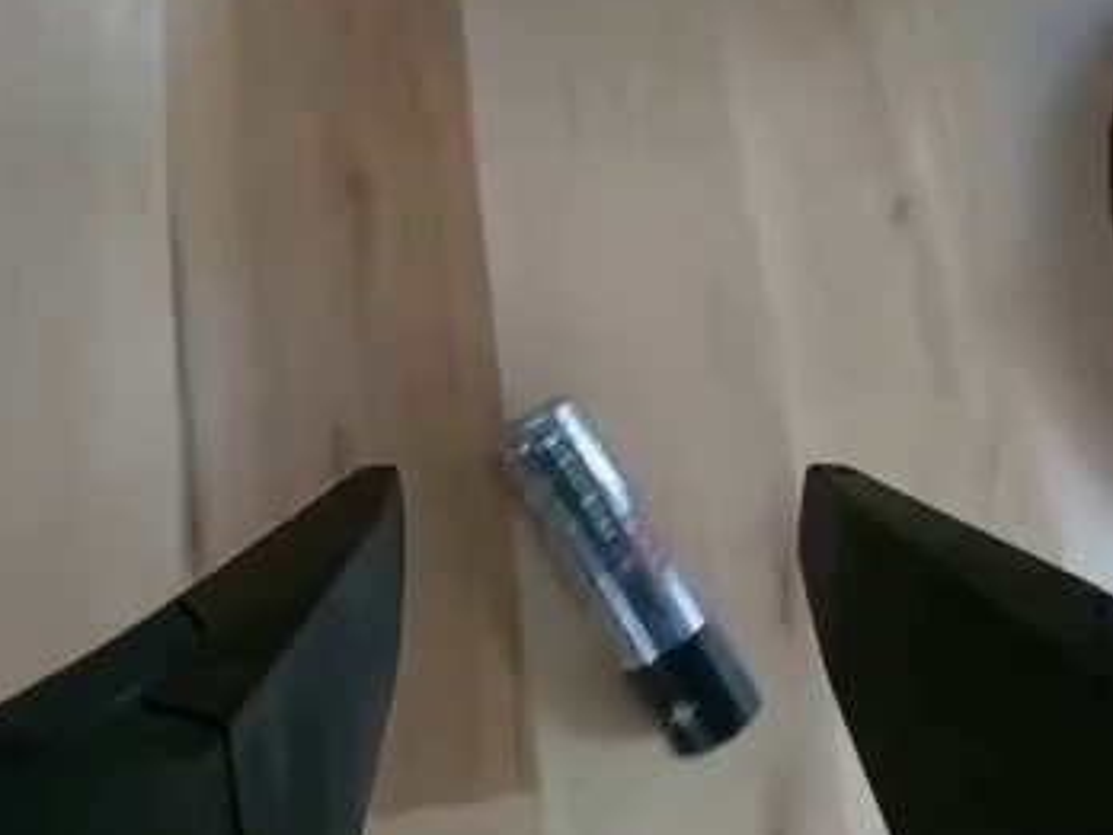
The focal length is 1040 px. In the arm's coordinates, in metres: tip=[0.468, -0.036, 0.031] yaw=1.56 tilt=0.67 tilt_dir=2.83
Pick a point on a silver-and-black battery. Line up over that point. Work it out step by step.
Silver-and-black battery: pixel (679, 663)
Where the gripper would land: (529, 537)
Offset right in the picture ≈ 0.018 m
Offset up in the picture ≈ -0.017 m
Picture right, in the arm's axes = (cos(yaw), sin(yaw)) = (cos(1.56), sin(1.56)) = (0.011, 1.000)
Picture up, in the arm's axes = (-sin(yaw), cos(yaw)) = (-1.000, 0.011)
Move = offset right * picture right + offset up * picture up = 0.018 * (0.011, 1.000) + (-0.017) * (-1.000, 0.011) = (0.017, 0.018) m
New position = tip + move = (0.468, -0.036) + (0.017, 0.018) = (0.485, -0.018) m
Distance to move = sqrt(0.017^2 + 0.018^2) = 0.025 m
Lined up already (within 0.02 m)? 0.025 >= 0.02, so no
